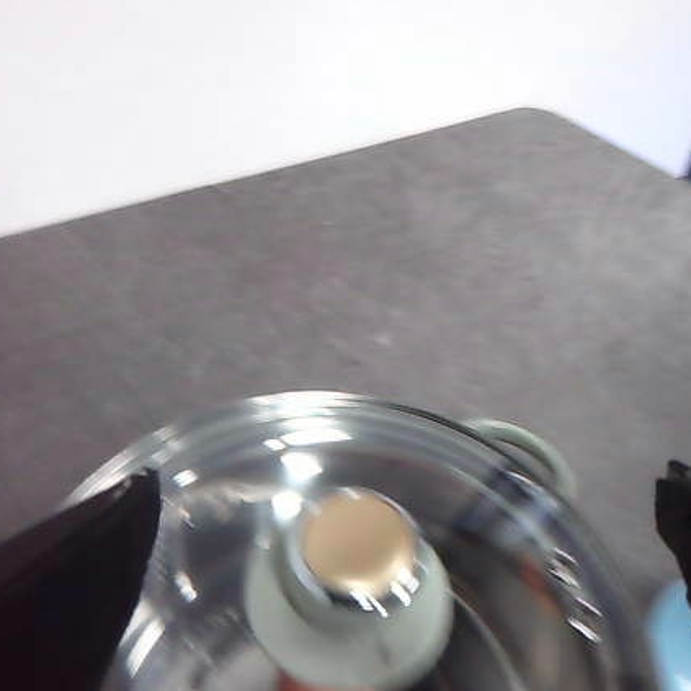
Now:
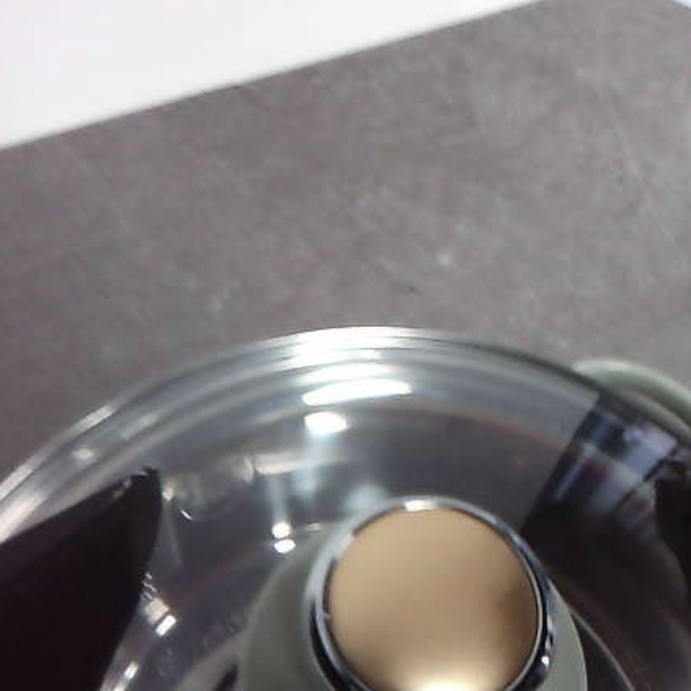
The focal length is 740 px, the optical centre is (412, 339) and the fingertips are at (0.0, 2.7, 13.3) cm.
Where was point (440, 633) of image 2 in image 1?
[359, 557]
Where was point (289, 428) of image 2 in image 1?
[265, 464]
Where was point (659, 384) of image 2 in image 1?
[529, 440]
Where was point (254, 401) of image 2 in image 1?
[241, 443]
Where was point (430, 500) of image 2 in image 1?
[359, 492]
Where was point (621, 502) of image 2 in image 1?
[501, 525]
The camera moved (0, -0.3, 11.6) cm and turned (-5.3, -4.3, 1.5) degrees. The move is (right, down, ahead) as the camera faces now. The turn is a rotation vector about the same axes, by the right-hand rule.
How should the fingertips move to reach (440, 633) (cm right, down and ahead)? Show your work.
Same point in image 1: (359, 557)
Lens distortion: small
Corrected for the turn = (359, 557) rotated by (5.3, 4.3, -1.5) degrees = (420, 485)
Disparity in y = 485 - 633 = -148 px
Pixels from centre = 485 - 339 = 146 px
Depth = (focal length * move down - pixels from centre * move ahead) / disparity = (740 * (-0.3) - 146 * 11.6) / (-148) = (-222 - 1693.6) / (-148) = -1915.6 / (-148) = 12.9 cm
Right of the camera = (x - centre x) * depth / focal length = (440 - 412) * 12.9 / 740 = 0.5 cm
Down from the camera = (y - centre y) * depth / focal length = (633 - 339) * 12.9 / 740 = 5.1 cm
From the fingertips = (right, down, depth) - fingertips = (0.5, 5.1, 12.9) - (0.0, 2.7, 13.3) = (0.5, 2.4, -0.4) cm
Between the fingers? no
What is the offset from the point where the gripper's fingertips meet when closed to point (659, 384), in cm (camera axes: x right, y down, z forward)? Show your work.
Same point in image 1: (529, 440)
Lens distortion: small
Corrected for the turn = (529, 440) rotated by (5.3, 4.3, -1.5) degrees = (587, 368)
Disparity in x = 587 - 659 = -72 px
Pixels from centre = 587 - 412 = 175 px
Depth = (focal length * move right - pixels from centre * move ahead) / disparity = (740 * 0 - 175 * 11.6) / (-72) = (0 - 2030) / (-72) = -2030 / (-72) = 28.2 cm
Right of the camera = (x - centre x) * depth / focal length = (659 - 412) * 28.2 / 740 = 9.4 cm
Down from the camera = (y - centre y) * depth / focal length = (384 - 339) * 28.2 / 740 = 1.7 cm
From the fingertips = (right, down, depth) - fingertips = (9.4, 1.7, 28.2) - (0.0, 2.7, 13.3) = (9.4, -1.0, 14.9) cm
Between the fingers? no
